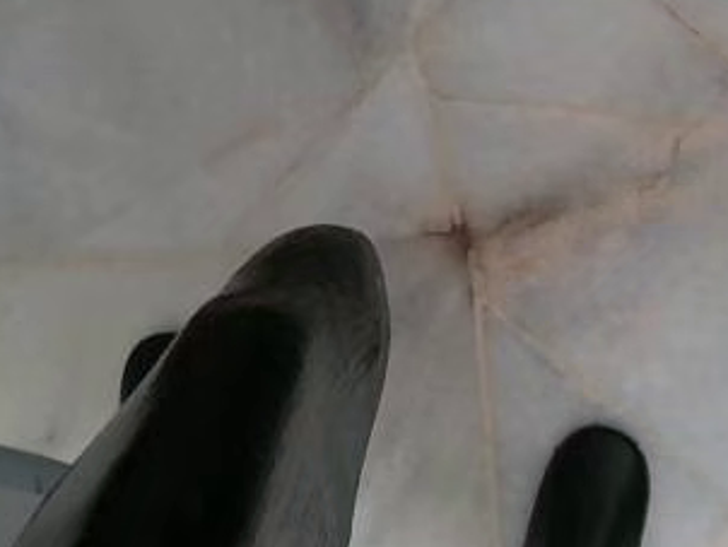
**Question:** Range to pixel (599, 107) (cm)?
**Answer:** 66.3cm.

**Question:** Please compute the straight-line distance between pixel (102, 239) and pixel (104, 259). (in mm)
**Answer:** Roughly 14mm in a straight line.

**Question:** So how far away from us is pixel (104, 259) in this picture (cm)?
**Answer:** 74.2cm, roughly.

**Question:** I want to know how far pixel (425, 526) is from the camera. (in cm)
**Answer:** Approximately 66.5cm.

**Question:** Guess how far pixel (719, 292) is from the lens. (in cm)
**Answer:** That's 63.2cm.

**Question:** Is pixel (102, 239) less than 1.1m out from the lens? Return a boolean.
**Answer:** true

